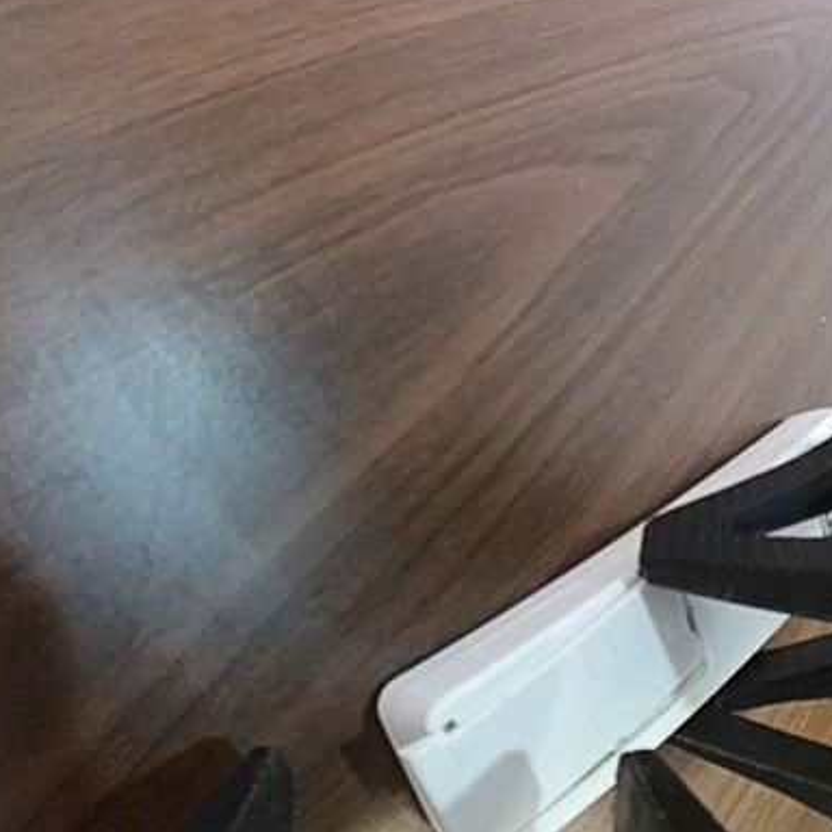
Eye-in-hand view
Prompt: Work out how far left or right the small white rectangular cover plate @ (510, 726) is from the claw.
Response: 0.009 meters to the right.

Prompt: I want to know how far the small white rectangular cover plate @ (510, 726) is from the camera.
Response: 0.109 meters.

